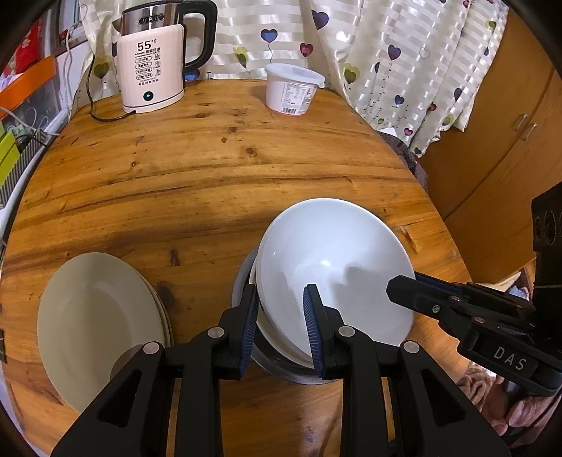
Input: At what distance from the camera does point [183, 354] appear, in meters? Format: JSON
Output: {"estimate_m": 0.066}
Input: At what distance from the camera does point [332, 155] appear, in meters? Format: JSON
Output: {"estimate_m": 0.334}
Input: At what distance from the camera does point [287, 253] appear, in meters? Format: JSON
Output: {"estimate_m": 0.146}
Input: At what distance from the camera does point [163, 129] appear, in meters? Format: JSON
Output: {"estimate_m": 0.294}
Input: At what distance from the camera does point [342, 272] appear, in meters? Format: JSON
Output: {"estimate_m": 0.167}
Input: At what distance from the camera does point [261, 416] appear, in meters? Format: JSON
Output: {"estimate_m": 0.135}
